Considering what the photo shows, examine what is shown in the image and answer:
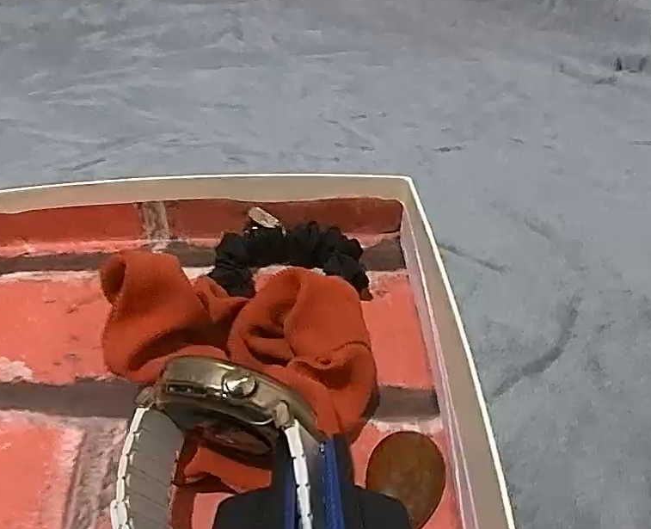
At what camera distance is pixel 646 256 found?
0.250 metres

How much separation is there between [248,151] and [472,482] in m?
0.247

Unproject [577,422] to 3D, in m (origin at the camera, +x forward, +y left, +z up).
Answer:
(0.176, -0.094, -0.056)

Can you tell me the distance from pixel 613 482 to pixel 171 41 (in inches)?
22.92

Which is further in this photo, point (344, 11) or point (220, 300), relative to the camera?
point (344, 11)

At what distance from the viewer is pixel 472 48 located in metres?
0.545

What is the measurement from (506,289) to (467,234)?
1.73 inches

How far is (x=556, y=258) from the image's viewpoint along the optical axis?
0.253 metres

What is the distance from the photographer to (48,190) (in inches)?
9.30

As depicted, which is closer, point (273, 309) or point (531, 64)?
point (273, 309)

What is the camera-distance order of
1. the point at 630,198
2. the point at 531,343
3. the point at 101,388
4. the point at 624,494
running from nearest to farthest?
1. the point at 624,494
2. the point at 101,388
3. the point at 531,343
4. the point at 630,198

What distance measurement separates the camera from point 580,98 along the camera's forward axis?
42.6cm

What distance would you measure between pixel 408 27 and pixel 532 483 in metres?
0.578

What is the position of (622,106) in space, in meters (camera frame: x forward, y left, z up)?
(0.406, -0.263, 0.146)

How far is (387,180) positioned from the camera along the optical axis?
0.242 metres

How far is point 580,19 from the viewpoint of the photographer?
578 millimetres

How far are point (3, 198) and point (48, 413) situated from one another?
0.414 feet

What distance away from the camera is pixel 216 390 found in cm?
11.8

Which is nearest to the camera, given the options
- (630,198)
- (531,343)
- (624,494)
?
(624,494)

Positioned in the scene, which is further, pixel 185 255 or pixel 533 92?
pixel 533 92

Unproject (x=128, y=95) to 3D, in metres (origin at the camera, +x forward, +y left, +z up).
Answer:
(0.416, 0.165, 0.148)

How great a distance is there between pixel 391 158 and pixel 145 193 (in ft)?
0.518

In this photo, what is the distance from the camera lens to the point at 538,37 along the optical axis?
23.12 inches
